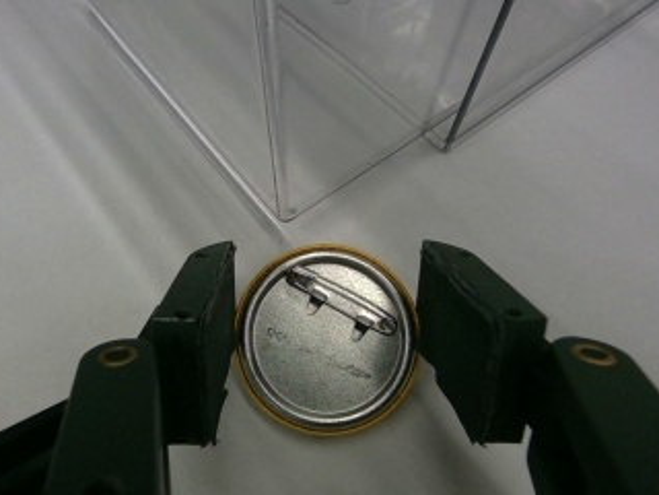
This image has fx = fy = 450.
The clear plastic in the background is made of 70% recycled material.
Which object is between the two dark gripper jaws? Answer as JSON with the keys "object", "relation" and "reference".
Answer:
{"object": "round pin badge", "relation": "between", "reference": "gripper jaws"}
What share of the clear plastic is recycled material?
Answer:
70%
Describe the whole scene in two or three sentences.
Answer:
A pale surface holds a round badge lying with its silver back and safety pin facing up, and a yellow-orange rim around it. Two dark gripper fingers reach in from the left and right, on either side of the badge. Behind it stand clear, see-through plastic panels with visible edges.
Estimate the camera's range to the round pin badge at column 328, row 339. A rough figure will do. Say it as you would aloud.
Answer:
Nine centimetres.
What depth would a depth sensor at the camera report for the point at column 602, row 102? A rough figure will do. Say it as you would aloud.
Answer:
Sixteen centimetres.
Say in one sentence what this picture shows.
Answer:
A round metal pin badge lies face down between the dark jaws of a gripper, with clear plastic panels behind it.
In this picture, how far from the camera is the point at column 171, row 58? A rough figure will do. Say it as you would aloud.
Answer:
Sixteen centimetres.
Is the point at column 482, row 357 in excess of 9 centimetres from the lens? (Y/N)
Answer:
N.
